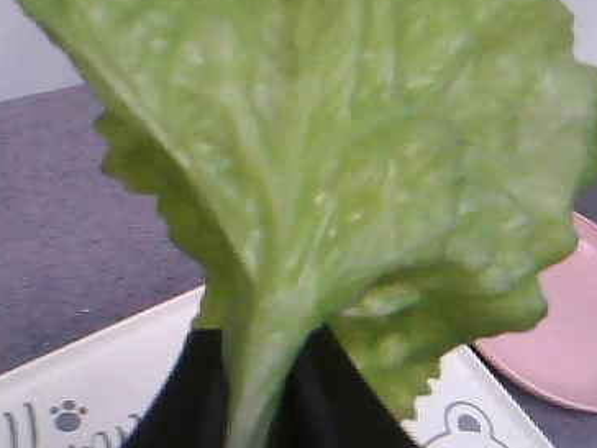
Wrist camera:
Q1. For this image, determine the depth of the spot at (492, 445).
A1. 57.0 cm

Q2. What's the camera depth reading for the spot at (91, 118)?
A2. 65.2 cm

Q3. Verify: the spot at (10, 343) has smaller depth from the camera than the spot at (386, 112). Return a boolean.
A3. False

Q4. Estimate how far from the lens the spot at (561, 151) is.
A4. 11.8 cm

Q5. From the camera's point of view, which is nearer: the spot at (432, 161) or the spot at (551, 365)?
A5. The spot at (432, 161)

